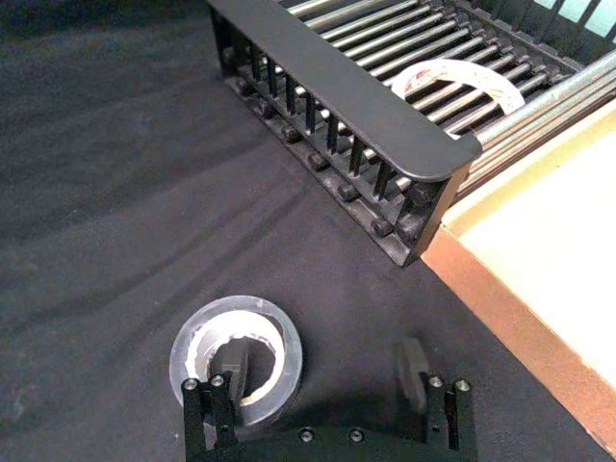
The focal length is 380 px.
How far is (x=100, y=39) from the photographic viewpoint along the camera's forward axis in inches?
13.73

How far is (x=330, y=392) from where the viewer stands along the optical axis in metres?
0.184

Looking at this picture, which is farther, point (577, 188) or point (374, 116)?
point (577, 188)

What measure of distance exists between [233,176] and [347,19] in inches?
7.64

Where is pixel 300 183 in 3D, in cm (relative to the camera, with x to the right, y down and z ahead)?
(-0.6, -3.6, 25.5)

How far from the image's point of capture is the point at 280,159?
267mm

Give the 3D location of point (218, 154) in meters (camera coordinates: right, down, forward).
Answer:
(-0.066, -0.059, 0.270)

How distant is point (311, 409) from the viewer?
0.180 metres

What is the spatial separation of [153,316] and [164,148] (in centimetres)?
12.8

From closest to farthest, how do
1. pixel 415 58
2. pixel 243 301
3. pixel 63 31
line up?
pixel 243 301 → pixel 415 58 → pixel 63 31

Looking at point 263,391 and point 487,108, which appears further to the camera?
point 487,108

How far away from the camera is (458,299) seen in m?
0.210

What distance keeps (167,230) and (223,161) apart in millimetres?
65

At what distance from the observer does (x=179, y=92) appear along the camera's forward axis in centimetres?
30.7

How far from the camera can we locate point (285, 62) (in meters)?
0.185

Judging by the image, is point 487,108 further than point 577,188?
Yes

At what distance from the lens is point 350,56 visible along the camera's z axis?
0.316 metres

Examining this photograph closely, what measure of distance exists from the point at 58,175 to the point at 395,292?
0.238 metres

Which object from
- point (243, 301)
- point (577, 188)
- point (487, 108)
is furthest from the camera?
point (487, 108)

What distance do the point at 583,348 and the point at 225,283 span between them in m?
0.193

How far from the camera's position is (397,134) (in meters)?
0.156

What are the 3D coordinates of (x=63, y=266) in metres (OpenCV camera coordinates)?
(-0.145, 0.017, 0.221)

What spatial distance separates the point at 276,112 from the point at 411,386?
209mm
